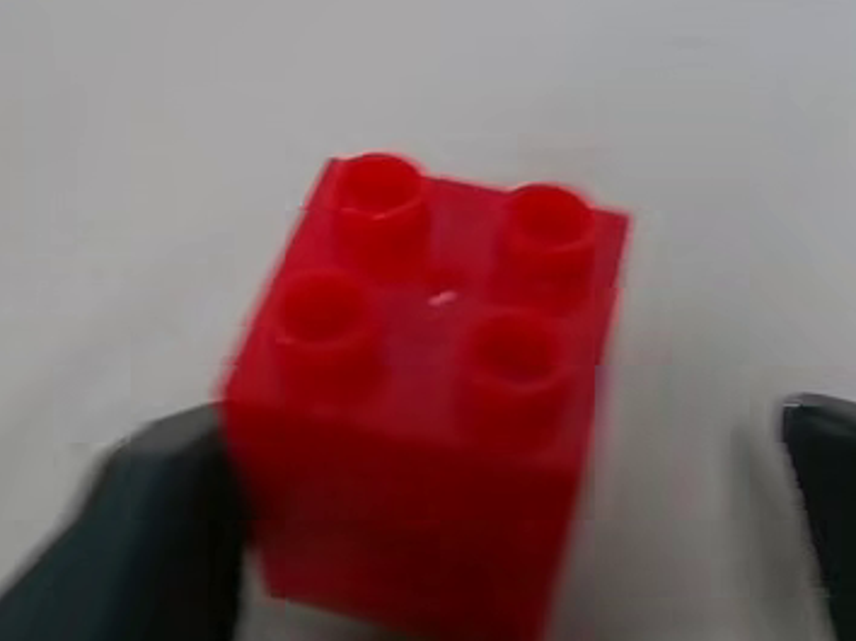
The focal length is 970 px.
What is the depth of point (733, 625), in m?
0.098
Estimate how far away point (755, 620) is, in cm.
9.9
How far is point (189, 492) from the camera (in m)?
0.077
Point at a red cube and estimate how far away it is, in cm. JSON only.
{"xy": [409, 385], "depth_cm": 7.8}
